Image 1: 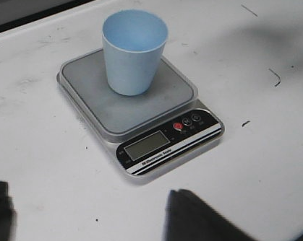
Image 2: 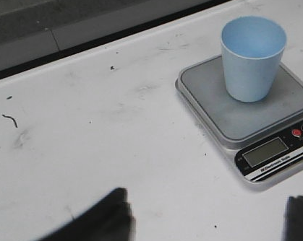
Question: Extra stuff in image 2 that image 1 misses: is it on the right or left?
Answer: left

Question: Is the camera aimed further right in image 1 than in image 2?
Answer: yes

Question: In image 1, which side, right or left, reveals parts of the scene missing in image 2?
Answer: right

